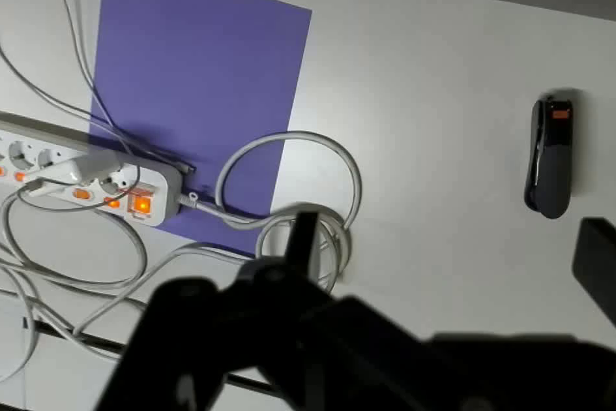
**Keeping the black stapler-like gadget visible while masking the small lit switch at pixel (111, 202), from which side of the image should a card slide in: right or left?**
left

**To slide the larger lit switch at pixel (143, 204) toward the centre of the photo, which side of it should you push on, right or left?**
left

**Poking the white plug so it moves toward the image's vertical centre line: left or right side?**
left

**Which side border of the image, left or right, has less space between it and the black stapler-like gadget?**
right

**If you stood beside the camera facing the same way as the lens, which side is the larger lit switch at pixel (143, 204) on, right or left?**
left

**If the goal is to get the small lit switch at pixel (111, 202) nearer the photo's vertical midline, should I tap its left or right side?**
left

